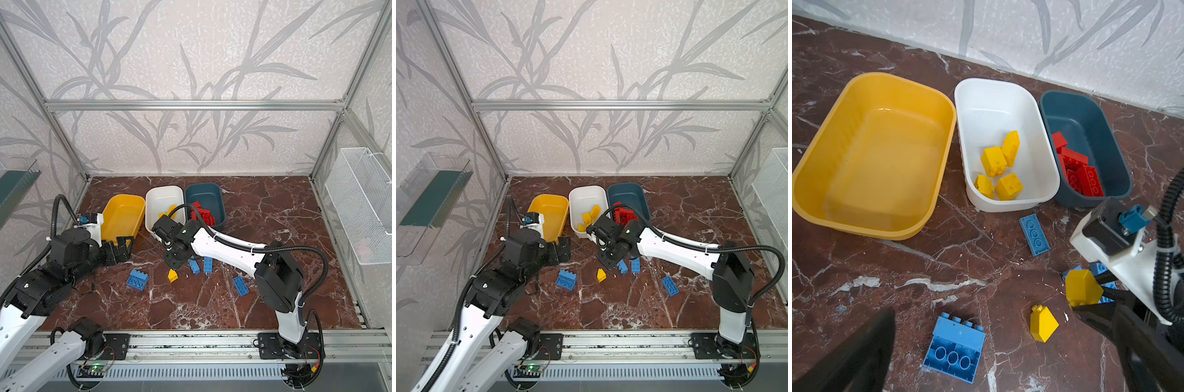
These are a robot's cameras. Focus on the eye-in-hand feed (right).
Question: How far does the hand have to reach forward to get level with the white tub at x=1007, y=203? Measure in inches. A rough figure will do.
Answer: Roughly 9 in.

